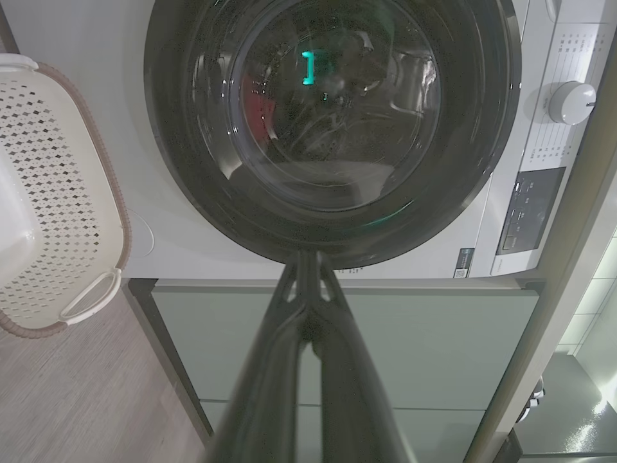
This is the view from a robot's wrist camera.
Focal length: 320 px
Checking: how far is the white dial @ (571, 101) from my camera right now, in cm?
41.5 centimeters
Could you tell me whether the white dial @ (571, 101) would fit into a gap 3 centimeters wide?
nope
